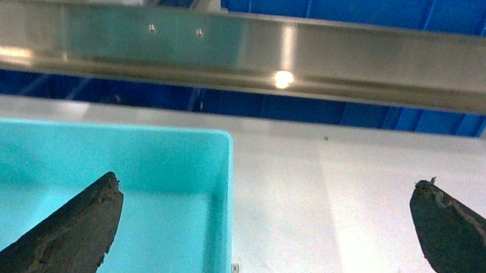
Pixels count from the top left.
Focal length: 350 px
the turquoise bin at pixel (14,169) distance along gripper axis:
216 millimetres
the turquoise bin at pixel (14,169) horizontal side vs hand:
left
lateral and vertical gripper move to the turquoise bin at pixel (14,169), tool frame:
254 millimetres to the left, 182 millimetres down
